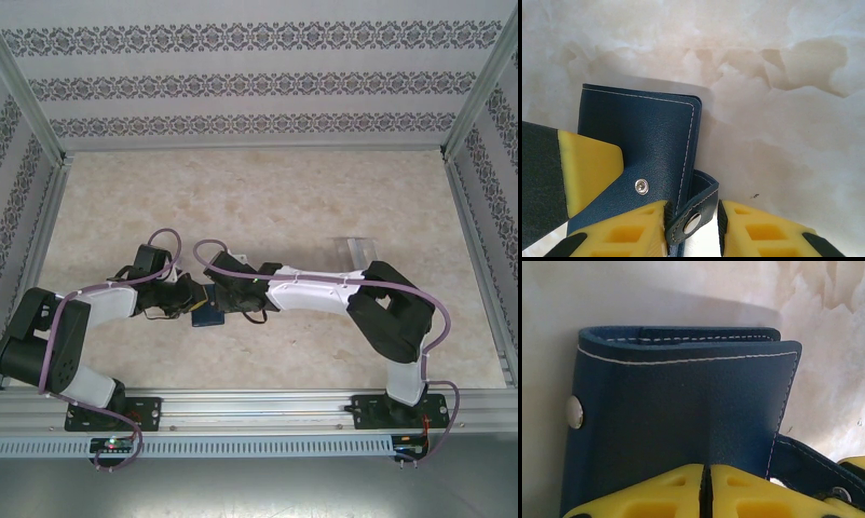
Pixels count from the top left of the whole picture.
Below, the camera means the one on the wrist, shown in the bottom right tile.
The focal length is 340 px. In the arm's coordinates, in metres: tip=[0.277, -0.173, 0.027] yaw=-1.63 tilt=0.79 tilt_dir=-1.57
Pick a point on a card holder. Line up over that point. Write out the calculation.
Card holder: pixel (683, 398)
Going straight down, the gripper lands at: (670, 453)
Error right in the image ~ -0.006 m, after correcting for the viewing angle (in raw pixels, the point is right of the landing spot)
Error up in the image ~ 0.028 m
Image right, in the arm's axes = (cos(yaw), sin(yaw)) = (cos(-1.63), sin(-1.63)) = (-0.059, -0.998)
Image up, in the arm's axes = (-sin(yaw), cos(yaw)) = (0.998, -0.059)
Move = error right * image right + error up * image up = -0.006 * (-0.059, -0.998) + 0.028 * (0.998, -0.059) = (0.028, 0.004) m
Target = tip + move = (0.277, -0.173) + (0.028, 0.004) = (0.305, -0.169) m
Length of the move = sqrt(0.028**2 + 0.004**2) = 0.028 m
Lined up already (within 0.02 m)? 0.028 >= 0.02, so no
